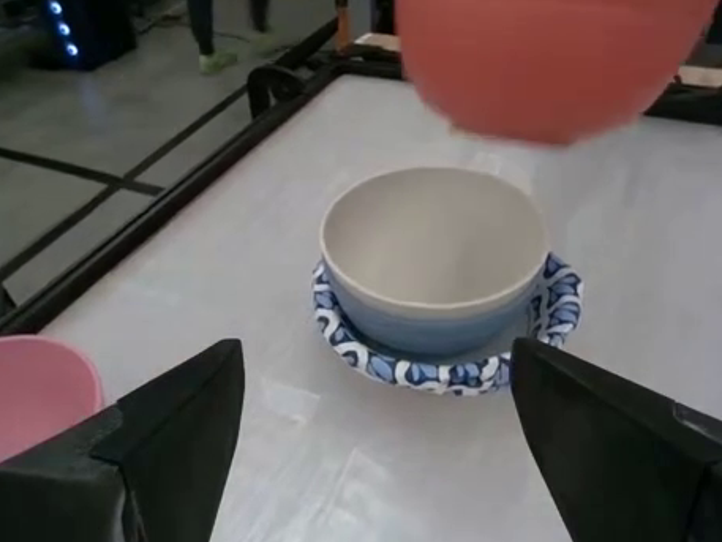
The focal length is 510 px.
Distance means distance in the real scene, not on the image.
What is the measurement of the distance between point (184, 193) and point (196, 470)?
0.518 meters

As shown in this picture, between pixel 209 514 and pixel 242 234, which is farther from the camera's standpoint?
pixel 242 234

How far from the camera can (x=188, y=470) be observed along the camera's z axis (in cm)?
7.4

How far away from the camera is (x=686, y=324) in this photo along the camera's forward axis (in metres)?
0.428

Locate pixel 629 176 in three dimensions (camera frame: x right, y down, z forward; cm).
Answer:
(30.6, -10.8, 60.1)

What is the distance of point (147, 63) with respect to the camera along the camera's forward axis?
3.572 meters

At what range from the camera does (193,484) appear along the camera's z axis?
7.7cm

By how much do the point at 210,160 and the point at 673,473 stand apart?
59.9 centimetres

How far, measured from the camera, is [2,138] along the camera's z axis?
272.7 centimetres

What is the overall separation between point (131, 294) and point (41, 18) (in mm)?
3805

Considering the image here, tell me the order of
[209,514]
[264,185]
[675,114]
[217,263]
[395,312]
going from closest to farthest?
[209,514] → [395,312] → [217,263] → [264,185] → [675,114]

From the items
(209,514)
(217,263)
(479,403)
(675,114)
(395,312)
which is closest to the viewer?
(209,514)

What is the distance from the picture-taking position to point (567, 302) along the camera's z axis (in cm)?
34.5

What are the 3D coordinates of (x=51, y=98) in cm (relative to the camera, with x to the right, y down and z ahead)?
(-198.2, -110.3, 314.1)

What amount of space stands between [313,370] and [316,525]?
115 mm

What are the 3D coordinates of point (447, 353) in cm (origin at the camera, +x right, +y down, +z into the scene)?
(5.5, 5.2, 32.9)

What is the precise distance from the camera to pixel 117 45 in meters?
3.599

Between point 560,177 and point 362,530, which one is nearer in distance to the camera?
point 362,530

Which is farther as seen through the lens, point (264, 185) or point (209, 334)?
point (264, 185)

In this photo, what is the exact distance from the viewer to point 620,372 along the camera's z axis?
1.283ft

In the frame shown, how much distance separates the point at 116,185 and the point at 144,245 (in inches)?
83.44

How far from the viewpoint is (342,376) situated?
0.385m

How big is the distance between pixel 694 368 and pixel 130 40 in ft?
13.890
